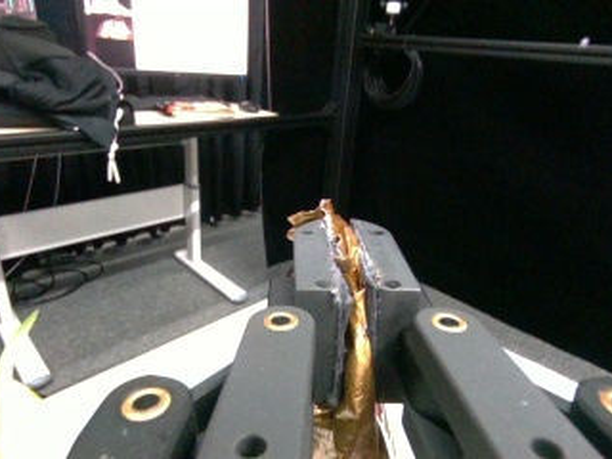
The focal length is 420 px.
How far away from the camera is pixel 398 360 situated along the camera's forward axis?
8.3cm

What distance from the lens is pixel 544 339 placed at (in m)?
1.257

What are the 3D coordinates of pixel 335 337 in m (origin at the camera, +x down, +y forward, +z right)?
(0.021, 0.082, 0.006)

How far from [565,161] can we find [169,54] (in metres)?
1.319

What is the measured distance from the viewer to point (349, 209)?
166.0 cm

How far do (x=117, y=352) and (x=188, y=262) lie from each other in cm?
60.2

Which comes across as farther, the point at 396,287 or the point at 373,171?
the point at 373,171

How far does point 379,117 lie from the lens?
1495 millimetres

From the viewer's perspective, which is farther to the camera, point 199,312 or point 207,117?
point 199,312

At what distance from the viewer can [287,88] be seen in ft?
4.631

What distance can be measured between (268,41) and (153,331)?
1.064m

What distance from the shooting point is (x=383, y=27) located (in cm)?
135.6

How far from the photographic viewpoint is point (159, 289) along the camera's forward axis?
171.0cm

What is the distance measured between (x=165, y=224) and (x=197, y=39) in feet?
3.234

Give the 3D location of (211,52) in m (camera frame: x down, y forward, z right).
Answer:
(-0.683, 1.594, -0.366)

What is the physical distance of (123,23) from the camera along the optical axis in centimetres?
133.9

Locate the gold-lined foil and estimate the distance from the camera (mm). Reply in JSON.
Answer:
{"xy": [360, 358], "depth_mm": 82}

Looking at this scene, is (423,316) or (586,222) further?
(586,222)
